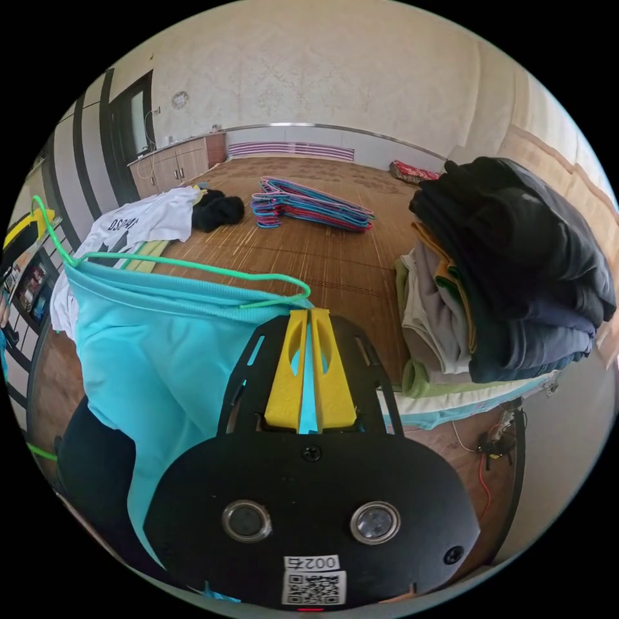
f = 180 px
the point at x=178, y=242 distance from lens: 48 cm
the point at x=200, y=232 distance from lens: 52 cm
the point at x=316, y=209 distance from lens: 53 cm
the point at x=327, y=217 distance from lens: 55 cm
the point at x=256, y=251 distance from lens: 46 cm
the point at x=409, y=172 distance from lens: 131 cm
